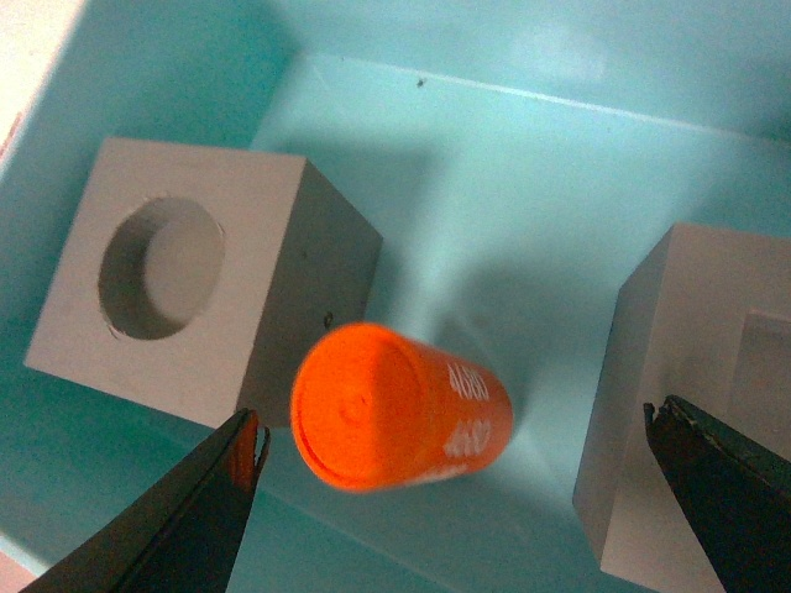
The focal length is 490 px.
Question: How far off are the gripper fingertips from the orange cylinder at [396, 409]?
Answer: 1.1 cm

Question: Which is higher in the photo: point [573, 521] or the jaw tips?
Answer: the jaw tips

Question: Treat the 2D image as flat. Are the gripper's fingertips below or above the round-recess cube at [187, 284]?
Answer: below

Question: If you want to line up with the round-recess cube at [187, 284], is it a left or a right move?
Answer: left

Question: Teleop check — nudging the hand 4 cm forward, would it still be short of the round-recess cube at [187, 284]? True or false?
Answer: true

